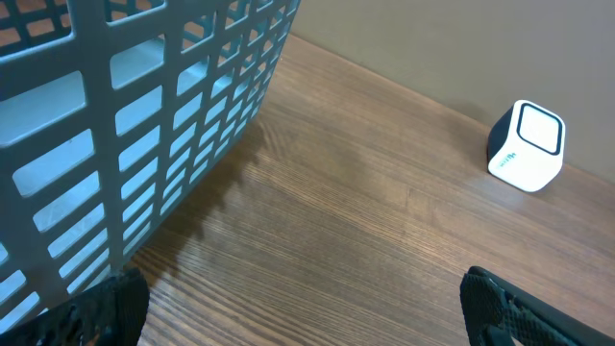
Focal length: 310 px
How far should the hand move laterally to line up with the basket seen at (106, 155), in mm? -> Left: 77 millimetres
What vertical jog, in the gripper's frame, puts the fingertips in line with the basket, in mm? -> Up: 26 millimetres
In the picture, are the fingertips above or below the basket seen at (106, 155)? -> Below
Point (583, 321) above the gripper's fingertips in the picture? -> No
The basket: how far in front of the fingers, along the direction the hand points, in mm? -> 39 millimetres
